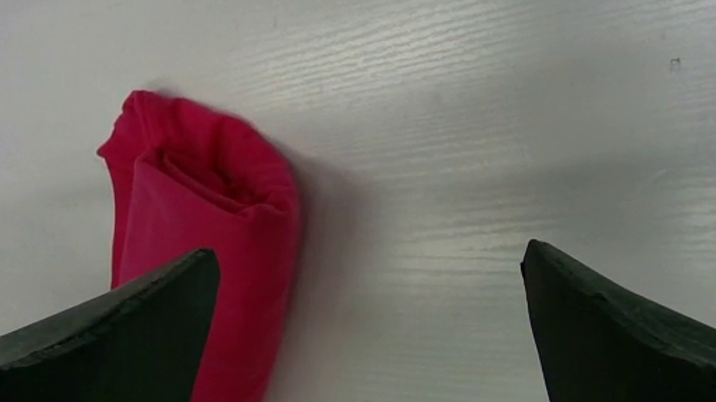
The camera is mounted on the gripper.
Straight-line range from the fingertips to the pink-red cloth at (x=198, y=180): 0.132 m.
